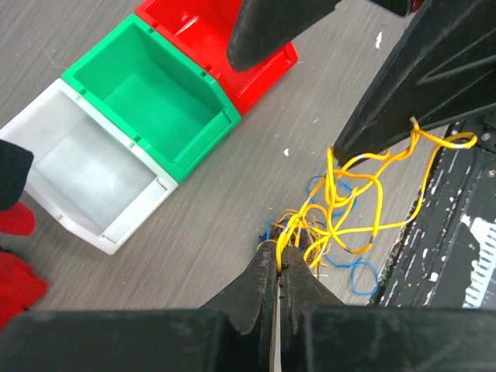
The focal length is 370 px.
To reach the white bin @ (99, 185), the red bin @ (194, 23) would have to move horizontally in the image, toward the left.
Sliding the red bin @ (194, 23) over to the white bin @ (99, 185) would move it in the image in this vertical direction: down.
